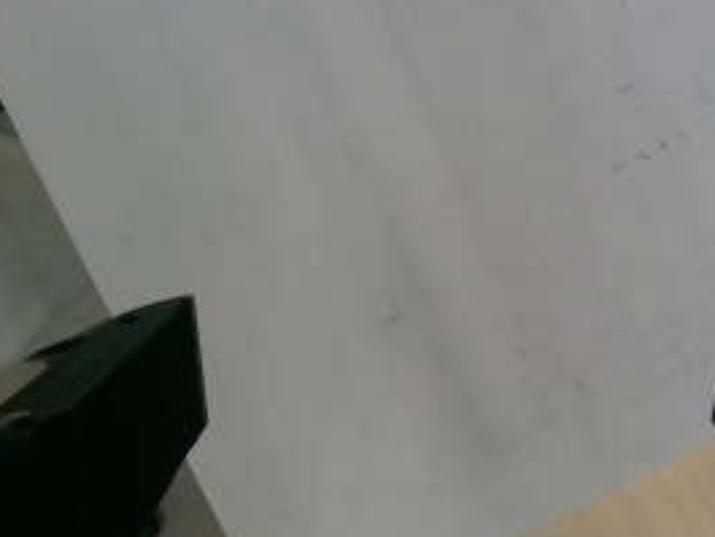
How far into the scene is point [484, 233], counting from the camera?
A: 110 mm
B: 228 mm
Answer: B: 228 mm
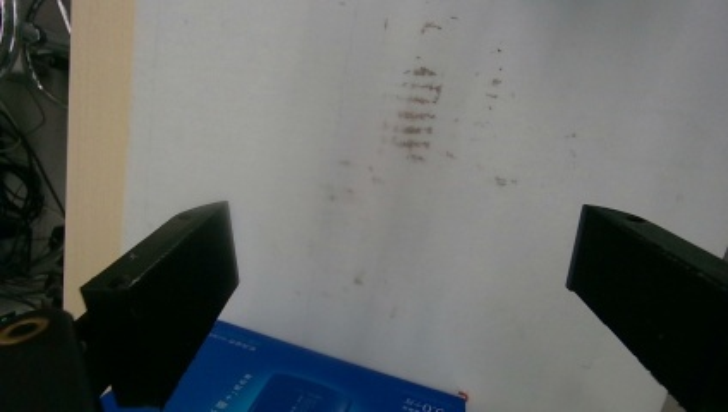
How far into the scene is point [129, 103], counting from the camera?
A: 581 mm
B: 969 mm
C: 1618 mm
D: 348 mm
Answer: D: 348 mm
